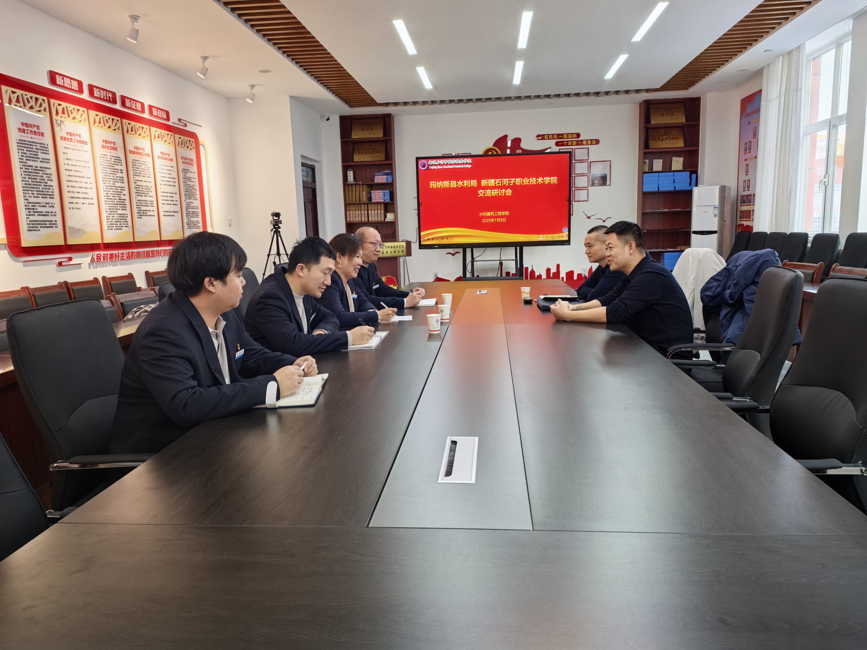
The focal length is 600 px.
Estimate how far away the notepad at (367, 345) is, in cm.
280.8
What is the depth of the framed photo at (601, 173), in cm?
918.5
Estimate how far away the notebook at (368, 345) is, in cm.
280.8
